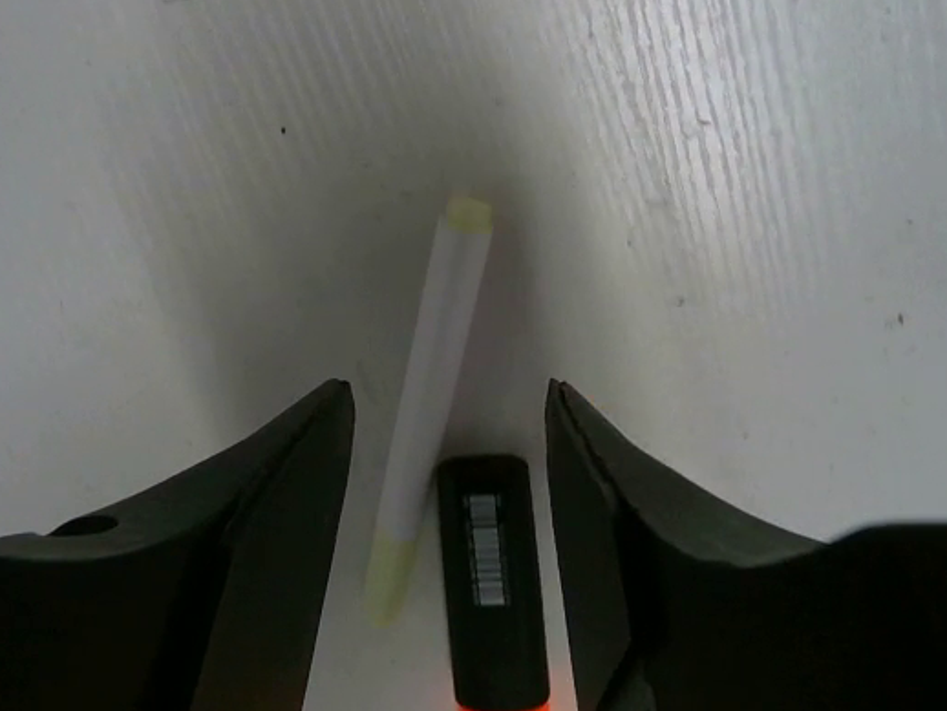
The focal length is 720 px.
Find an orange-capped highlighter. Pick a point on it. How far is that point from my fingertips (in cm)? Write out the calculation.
Where the fingertips would meet: pixel (447, 397), depth: about 14.9 cm
Orange-capped highlighter: pixel (487, 509), depth: about 18.5 cm
Ahead = object depth - fingertip depth = 18.5 - 14.9 = 3.6 cm
Right of the fingertips: about 0.9 cm
Down from the fingertips: about 3.3 cm
Total distance = sqrt(ahead^2 + right^2 + down^2) = sqrt(3.6^2 + 0.9^2 + 3.3^2) = 5.0 cm
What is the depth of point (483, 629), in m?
0.194
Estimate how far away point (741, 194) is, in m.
0.167
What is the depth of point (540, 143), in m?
0.167
